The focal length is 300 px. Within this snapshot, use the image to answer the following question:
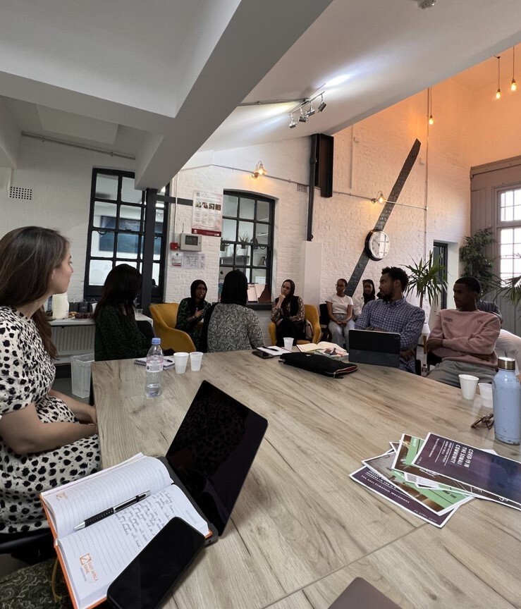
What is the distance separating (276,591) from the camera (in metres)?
0.47

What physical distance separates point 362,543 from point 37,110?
4150 mm

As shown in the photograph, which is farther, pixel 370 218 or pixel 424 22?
pixel 370 218

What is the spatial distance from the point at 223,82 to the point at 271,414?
1881 mm

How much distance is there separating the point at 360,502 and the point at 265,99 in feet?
12.3

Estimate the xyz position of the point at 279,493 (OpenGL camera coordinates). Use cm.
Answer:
(4, -44, -70)

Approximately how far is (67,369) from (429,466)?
398 centimetres

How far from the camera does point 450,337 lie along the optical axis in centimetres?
246

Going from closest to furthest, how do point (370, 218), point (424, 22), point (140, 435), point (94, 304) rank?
point (140, 435)
point (424, 22)
point (94, 304)
point (370, 218)

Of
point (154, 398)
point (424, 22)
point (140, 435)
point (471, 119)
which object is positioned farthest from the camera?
point (471, 119)

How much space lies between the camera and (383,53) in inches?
120

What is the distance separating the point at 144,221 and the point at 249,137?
194 centimetres

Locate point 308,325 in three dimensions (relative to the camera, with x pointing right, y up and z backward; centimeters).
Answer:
(71, -31, -452)

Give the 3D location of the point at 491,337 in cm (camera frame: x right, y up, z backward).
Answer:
(170, -25, -223)

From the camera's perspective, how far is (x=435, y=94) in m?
6.89

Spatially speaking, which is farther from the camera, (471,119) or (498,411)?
(471,119)

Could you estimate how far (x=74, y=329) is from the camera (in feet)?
12.8

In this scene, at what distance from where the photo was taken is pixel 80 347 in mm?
3922

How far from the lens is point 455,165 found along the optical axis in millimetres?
7254

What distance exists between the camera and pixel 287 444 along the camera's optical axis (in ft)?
3.00

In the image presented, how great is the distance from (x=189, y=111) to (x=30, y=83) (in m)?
0.99

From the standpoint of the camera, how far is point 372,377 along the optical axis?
162cm
